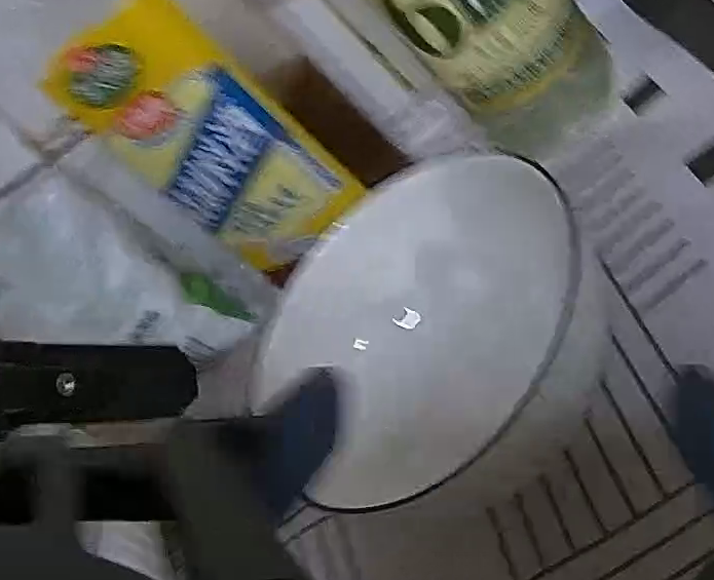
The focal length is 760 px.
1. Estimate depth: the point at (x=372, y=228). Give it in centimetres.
Roughly 25.6 centimetres.
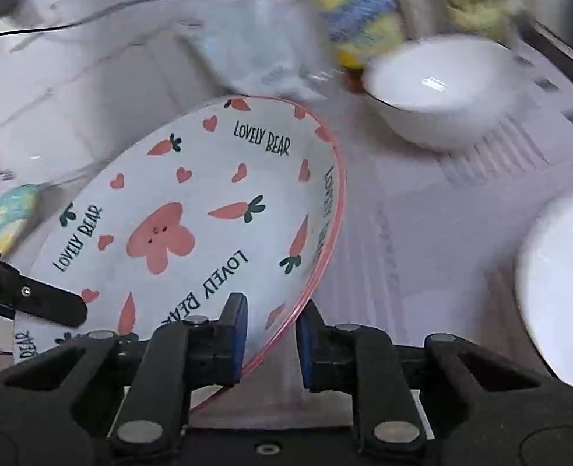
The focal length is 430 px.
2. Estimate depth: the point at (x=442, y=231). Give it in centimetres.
Roughly 27.0 centimetres.
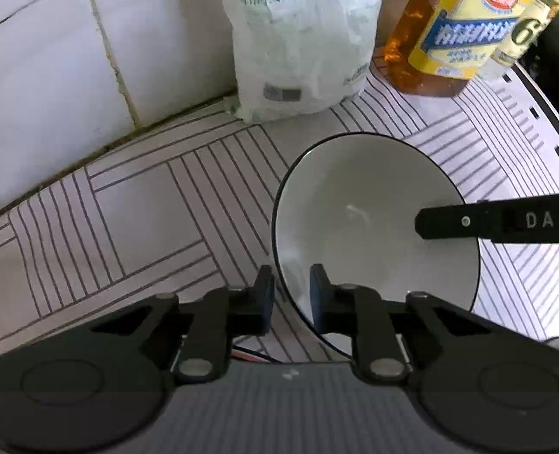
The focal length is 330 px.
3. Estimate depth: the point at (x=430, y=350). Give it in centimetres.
Roughly 7.1 centimetres.
